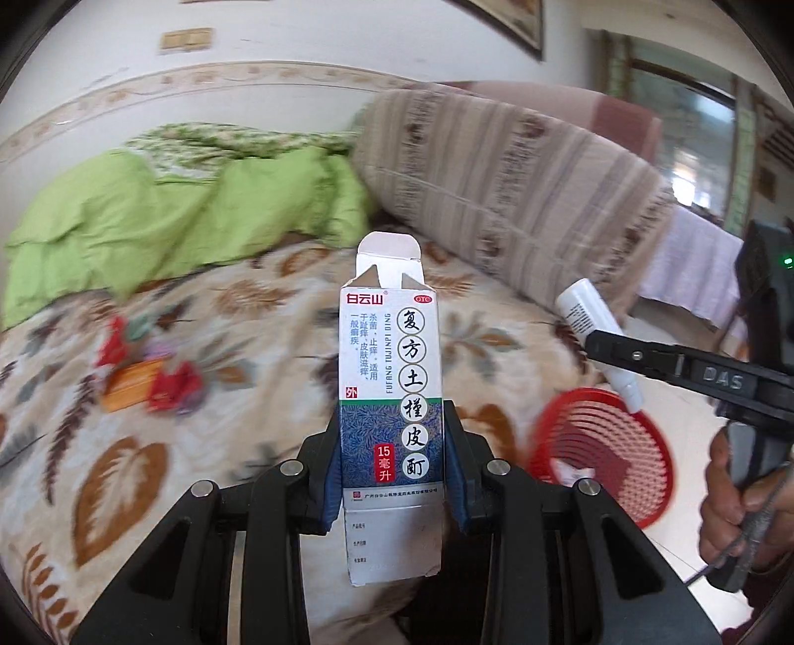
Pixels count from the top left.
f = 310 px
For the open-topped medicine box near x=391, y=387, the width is 3.5cm.
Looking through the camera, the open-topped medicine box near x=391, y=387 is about 9.7cm away.
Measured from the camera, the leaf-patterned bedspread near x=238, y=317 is 44.0cm away.
